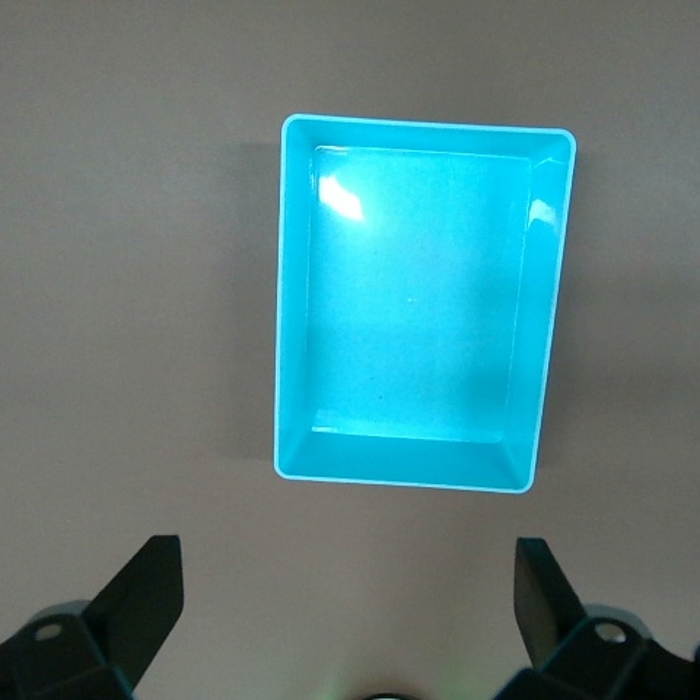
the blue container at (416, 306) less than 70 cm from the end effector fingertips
Yes

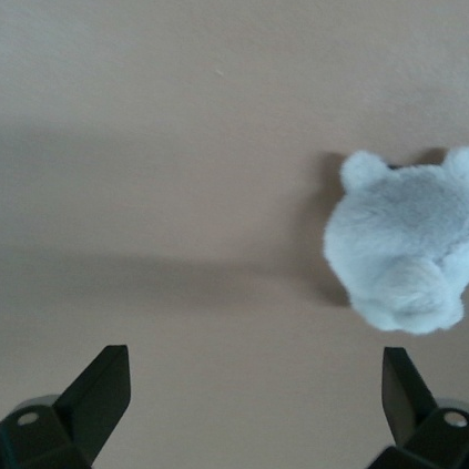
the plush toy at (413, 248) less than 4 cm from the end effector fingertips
No

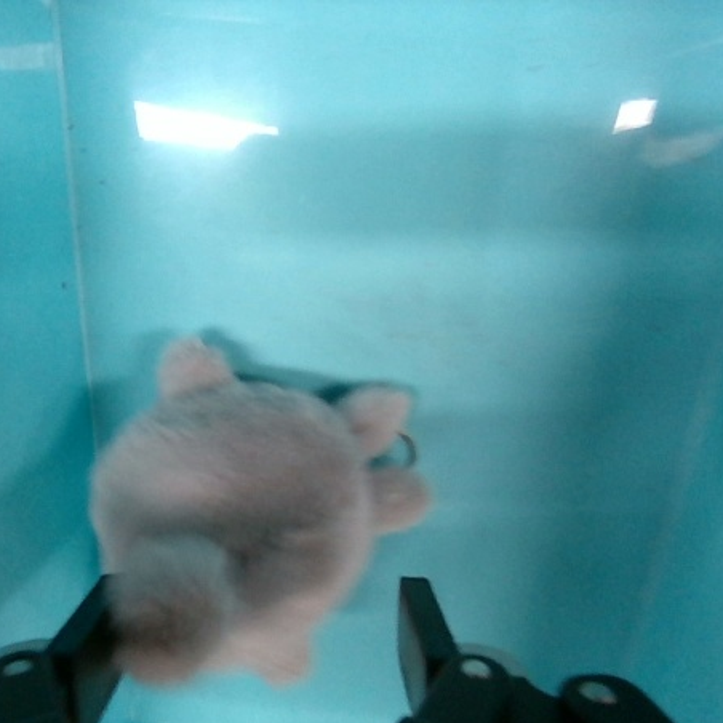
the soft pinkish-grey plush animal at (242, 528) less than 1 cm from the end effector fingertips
No

